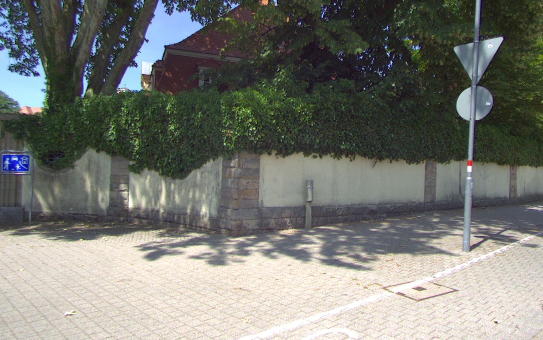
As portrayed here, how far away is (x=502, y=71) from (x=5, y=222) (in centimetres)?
1682

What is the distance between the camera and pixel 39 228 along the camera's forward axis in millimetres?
9713

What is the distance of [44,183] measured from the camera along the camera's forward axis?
36.5ft

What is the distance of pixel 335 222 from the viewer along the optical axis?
1001 centimetres

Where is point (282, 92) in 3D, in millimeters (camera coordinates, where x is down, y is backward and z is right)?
(-1699, -9282, 237)

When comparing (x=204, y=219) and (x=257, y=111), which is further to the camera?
(x=204, y=219)

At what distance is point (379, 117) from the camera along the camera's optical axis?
10.5 meters

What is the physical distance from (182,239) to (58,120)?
18.8ft

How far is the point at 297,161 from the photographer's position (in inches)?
371

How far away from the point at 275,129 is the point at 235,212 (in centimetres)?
192

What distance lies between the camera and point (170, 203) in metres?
10.2

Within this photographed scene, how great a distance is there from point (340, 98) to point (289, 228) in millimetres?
3201

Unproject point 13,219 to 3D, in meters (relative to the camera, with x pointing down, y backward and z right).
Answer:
(1.30, -10.90, -7.03)

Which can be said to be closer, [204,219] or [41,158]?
[204,219]

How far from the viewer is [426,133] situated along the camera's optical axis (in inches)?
455

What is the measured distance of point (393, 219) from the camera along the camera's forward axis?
1056 cm

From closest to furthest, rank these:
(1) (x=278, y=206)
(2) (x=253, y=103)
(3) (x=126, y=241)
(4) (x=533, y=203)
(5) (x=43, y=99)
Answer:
(3) (x=126, y=241) → (2) (x=253, y=103) → (1) (x=278, y=206) → (5) (x=43, y=99) → (4) (x=533, y=203)

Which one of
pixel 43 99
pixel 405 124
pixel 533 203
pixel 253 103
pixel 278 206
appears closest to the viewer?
pixel 253 103

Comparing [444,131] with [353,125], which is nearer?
[353,125]

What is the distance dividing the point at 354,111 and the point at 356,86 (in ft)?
8.09

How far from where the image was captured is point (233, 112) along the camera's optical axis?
8530 mm

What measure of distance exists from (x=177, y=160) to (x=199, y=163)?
669 millimetres

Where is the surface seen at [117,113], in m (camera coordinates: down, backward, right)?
(-1.44, -10.66, -4.07)
